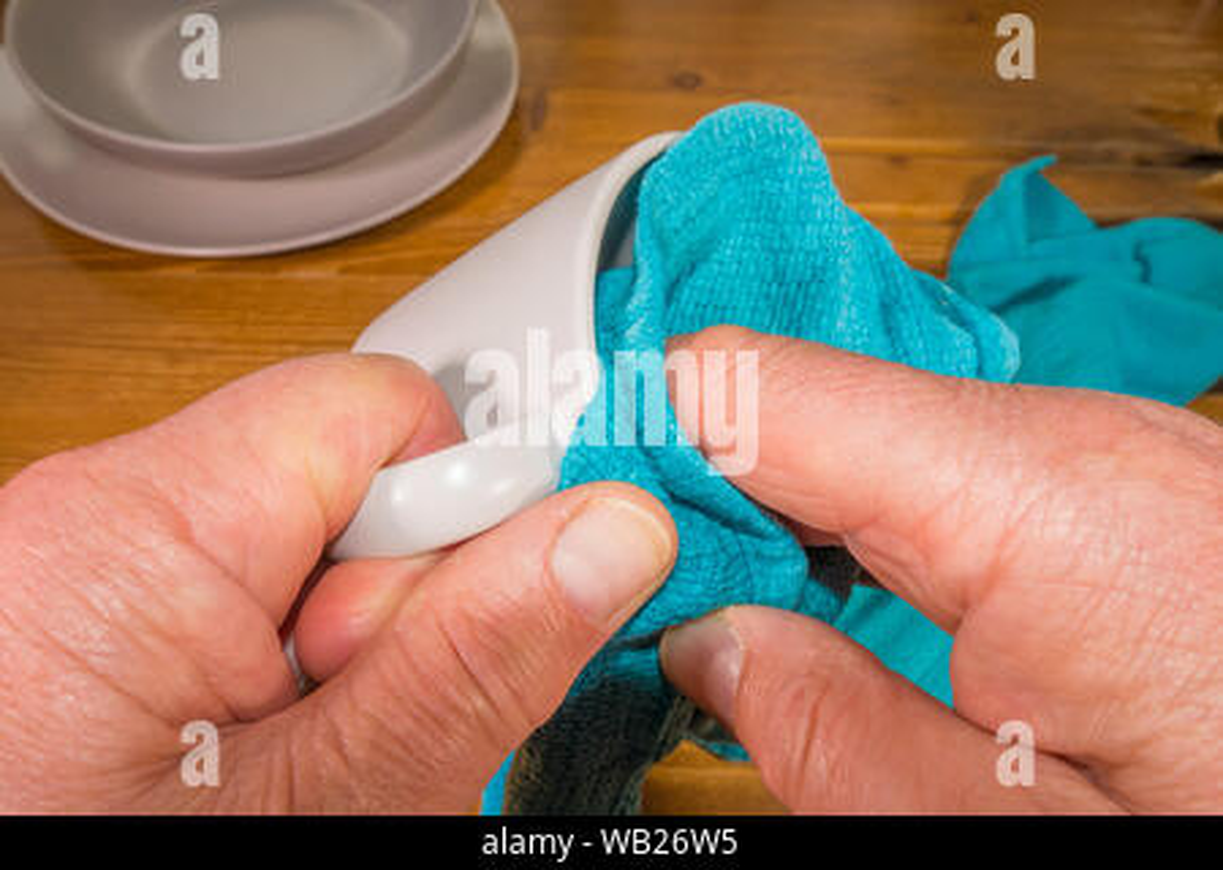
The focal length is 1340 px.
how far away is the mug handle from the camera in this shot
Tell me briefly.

32.4 cm, roughly.

